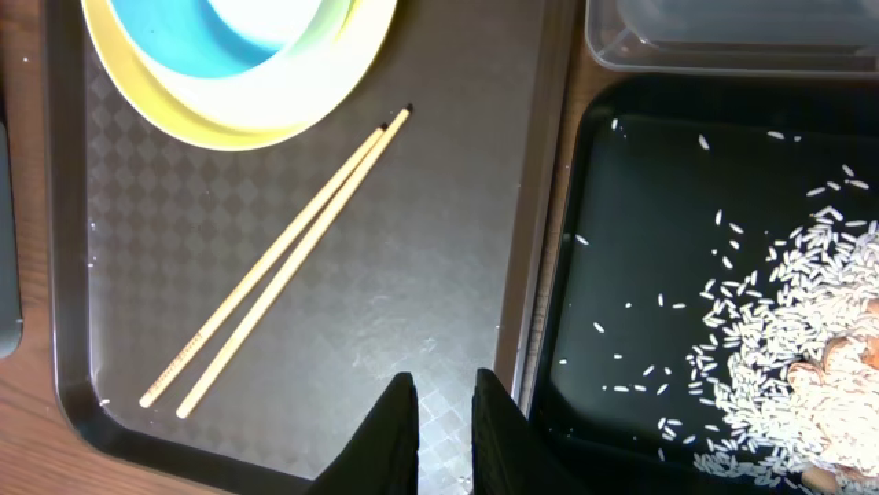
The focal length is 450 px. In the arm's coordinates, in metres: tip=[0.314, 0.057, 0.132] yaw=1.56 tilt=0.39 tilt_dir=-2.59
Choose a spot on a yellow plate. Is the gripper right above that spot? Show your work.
Yellow plate: at (154, 102)
Where the gripper would land: (494, 286)
Offset right in the image ≈ -0.194 m
Offset up in the image ≈ 0.099 m
Image right, in the arm's axes = (cos(yaw), sin(yaw)) = (cos(1.56), sin(1.56)) = (0.011, 1.000)
Image up, in the arm's axes = (-sin(yaw), cos(yaw)) = (-1.000, 0.011)
Move = offset right × image right + offset up × image up = -0.194 × (0.011, 1.000) + 0.099 × (-1.000, 0.011) = (-0.101, -0.193) m
Target = tip + move = (0.314, 0.057) + (-0.101, -0.193) = (0.213, -0.136) m
Distance to move = √((-0.101)² + (-0.193)²) = 0.218 m
Lined up (within 0.02 m)? 0.218 ≥ 0.02, so no
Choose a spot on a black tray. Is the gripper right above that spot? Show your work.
Black tray: at (169, 212)
Where the gripper would land: (494, 286)
Offset right in the image ≈ -0.200 m
Offset up in the image ≈ 0.036 m
Image right, in the arm's axes = (cos(yaw), sin(yaw)) = (cos(1.56), sin(1.56)) = (0.011, 1.000)
Image up, in the arm's axes = (-sin(yaw), cos(yaw)) = (-1.000, 0.011)
Move = offset right × image right + offset up × image up = -0.200 × (0.011, 1.000) + 0.036 × (-1.000, 0.011) = (-0.038, -0.200) m
Target = tip + move = (0.314, 0.057) + (-0.038, -0.200) = (0.276, -0.143) m
Distance to move = √((-0.038)² + (-0.200)²) = 0.204 m
Lined up (within 0.02 m)? 0.204 ≥ 0.02, so no
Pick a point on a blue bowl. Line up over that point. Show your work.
Blue bowl: at (179, 32)
Where the gripper would land: (494, 286)
Offset right in the image ≈ -0.160 m
Offset up in the image ≈ 0.128 m
Image right, in the arm's axes = (cos(yaw), sin(yaw)) = (cos(1.56), sin(1.56)) = (0.011, 1.000)
Image up, in the arm's axes = (-sin(yaw), cos(yaw)) = (-1.000, 0.011)
Move = offset right × image right + offset up × image up = -0.160 × (0.011, 1.000) + 0.128 × (-1.000, 0.011) = (-0.130, -0.159) m
Target = tip + move = (0.314, 0.057) + (-0.130, -0.159) = (0.184, -0.102) m
Distance to move = √((-0.130)² + (-0.159)²) = 0.205 m
Lined up to begin with (within 0.02 m)? 0.205 ≥ 0.02, so no
